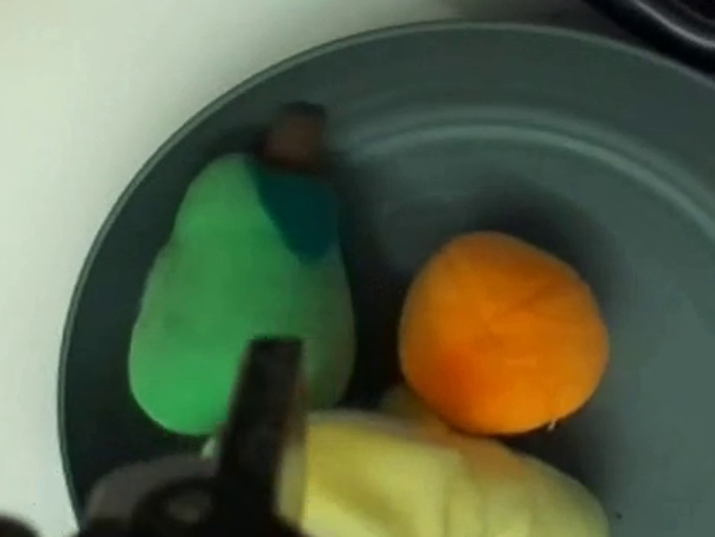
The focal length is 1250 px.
* **point 586,379 vs point 131,403 closest:** Point 586,379
* **point 179,108 vs the green toy located at 245,304 closest:** The green toy located at 245,304
* **depth at point 649,215:** 34.6 centimeters
* **viewer distance to point 298,283:** 32.7 centimeters
* **camera range to point 571,386:** 32.6 centimeters
* **point 681,374 z-depth:** 36.2 centimeters
* **direct distance the green toy located at 245,304–point 179,108:** 7.9 centimeters
